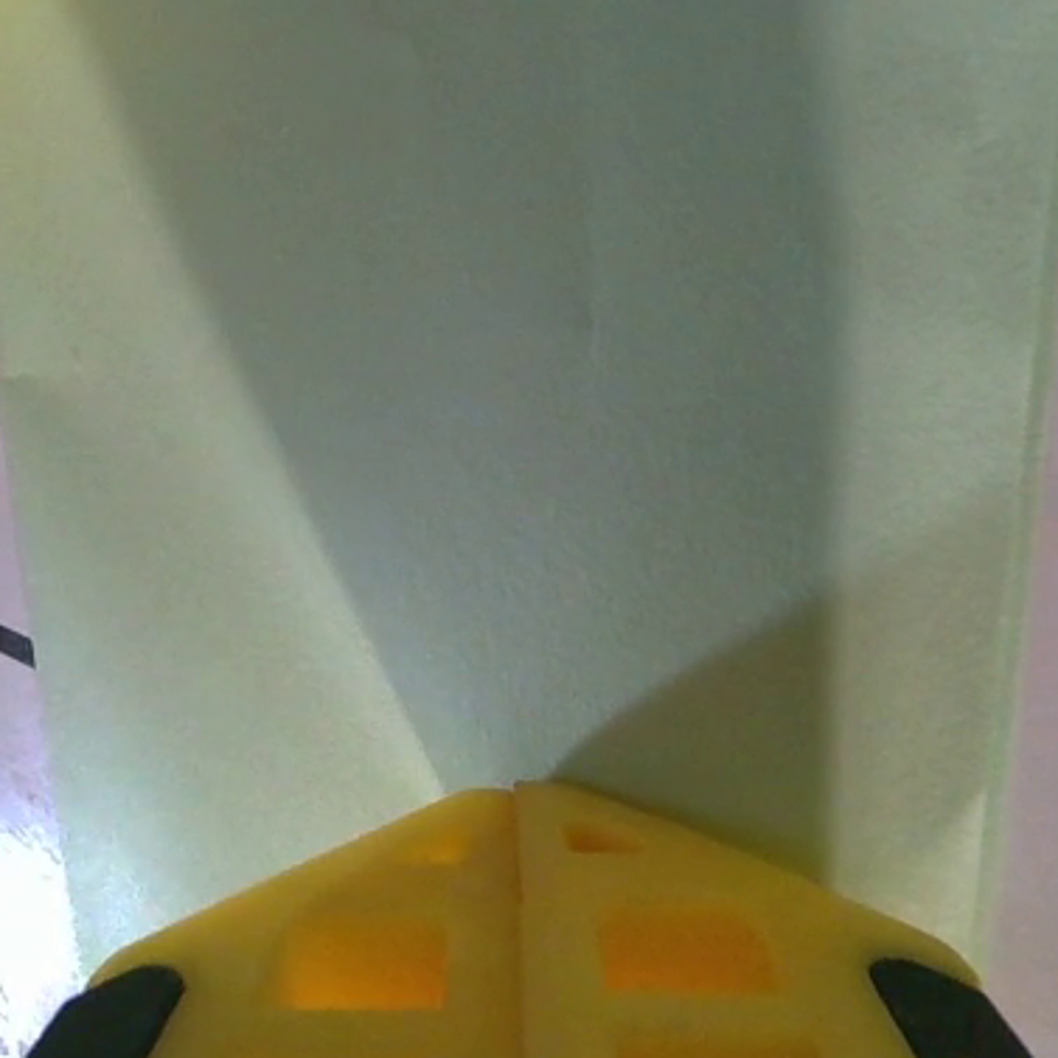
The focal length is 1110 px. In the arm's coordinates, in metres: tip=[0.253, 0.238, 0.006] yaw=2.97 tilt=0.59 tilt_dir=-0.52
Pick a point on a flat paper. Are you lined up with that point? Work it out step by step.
Flat paper: at (523, 262)
Spot straight below the gripper: (527, 837)
Gap right in the picture ~ 0.002 m
Gap up in the picture ~ 0.049 m
Picture right, in the arm's axes = (cos(yaw), sin(yaw)) = (cos(2.97), sin(2.97)) = (-0.985, 0.171)
Picture up, in the arm's axes = (-sin(yaw), cos(yaw)) = (-0.171, -0.985)
Move = gap right * picture right + gap up * picture up = 0.002 * (-0.985, 0.171) + 0.049 * (-0.171, -0.985) = (-0.010, -0.048) m
New position = tip + move = (0.253, 0.238) + (-0.010, -0.048) = (0.243, 0.190) m
Distance to move = sqrt((-0.010)**2 + (-0.048)**2) = 0.049 m
Lined up (within 0.02 m)? 0.049 >= 0.02, so no
